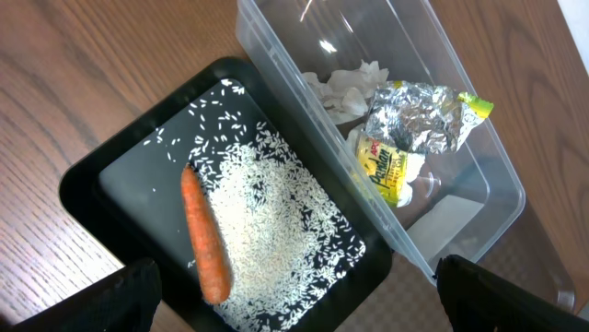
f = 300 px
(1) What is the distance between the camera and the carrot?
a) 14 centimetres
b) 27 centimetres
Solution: b
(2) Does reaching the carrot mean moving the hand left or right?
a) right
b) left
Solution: b
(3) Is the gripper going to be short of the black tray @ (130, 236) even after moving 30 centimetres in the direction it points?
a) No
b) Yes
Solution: a
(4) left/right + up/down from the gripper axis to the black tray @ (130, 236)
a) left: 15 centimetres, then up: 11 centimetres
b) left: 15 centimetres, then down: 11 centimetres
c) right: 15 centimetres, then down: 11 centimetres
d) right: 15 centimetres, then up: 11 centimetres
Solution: b
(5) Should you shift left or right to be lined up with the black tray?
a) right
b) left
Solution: b
